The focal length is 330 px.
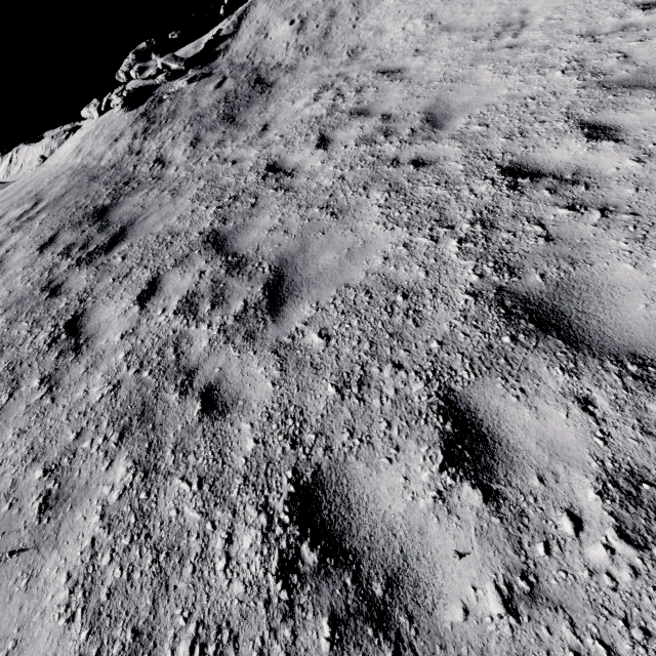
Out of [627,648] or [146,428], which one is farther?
[146,428]

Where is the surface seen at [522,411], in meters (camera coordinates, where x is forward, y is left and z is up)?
(2.10, -1.24, -0.53)

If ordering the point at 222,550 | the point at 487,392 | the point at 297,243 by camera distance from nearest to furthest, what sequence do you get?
1. the point at 222,550
2. the point at 487,392
3. the point at 297,243

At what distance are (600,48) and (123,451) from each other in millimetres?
8332

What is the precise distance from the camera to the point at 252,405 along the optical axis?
106 inches

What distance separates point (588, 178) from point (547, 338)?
2.19 m

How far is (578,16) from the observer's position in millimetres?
6152

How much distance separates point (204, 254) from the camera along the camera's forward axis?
4621 millimetres

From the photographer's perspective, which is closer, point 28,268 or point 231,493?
point 231,493

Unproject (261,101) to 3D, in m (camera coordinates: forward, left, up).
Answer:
(8.98, 1.81, 6.19)

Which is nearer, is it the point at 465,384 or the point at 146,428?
the point at 465,384

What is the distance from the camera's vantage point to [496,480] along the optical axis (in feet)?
6.18

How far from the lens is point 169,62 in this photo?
39.1 ft

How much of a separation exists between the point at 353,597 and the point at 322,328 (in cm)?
195

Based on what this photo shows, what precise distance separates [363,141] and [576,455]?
18.1ft

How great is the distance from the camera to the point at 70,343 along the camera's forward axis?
4004mm

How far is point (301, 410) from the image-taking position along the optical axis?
2.53 meters

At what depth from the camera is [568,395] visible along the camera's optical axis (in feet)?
6.82

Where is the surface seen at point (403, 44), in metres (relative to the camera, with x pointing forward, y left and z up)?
(8.48, -1.95, 7.33)

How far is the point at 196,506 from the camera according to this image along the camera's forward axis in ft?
7.36

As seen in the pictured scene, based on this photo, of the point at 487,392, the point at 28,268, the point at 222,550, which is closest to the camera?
the point at 222,550

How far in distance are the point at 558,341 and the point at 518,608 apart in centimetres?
163

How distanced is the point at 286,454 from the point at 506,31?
9409 millimetres
